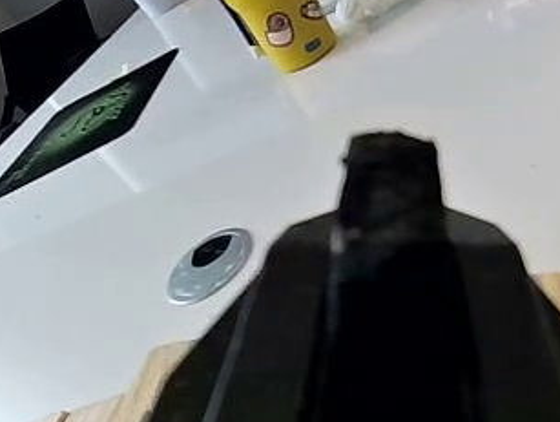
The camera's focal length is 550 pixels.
Input: The spot at pixel (183, 48) vs the spot at pixel (531, 309): is the first one nearer the camera? Yes or no?
Output: no
Input: How much distance separates the camera from the spot at pixel (540, 84)? (in centimetres)
Output: 30 cm
Input: Tell me the distance from the viewpoint to the spot at pixel (480, 64). (in centimetres)
Output: 35 cm
Input: So how far away from us is the spot at pixel (553, 84) in this picture? (in centimetres)
Output: 29 cm
Input: Say the depth of the spot at pixel (515, 88). (in centimetres)
Output: 31 cm
